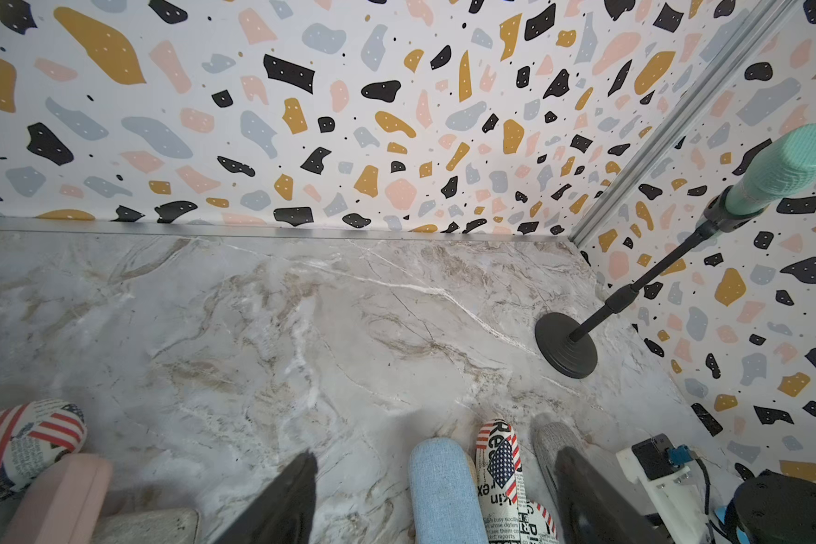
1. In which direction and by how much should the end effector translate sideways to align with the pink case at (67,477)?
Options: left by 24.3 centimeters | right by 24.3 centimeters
left by 24.3 centimeters
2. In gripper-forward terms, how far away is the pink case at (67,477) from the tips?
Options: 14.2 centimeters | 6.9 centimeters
6.9 centimeters
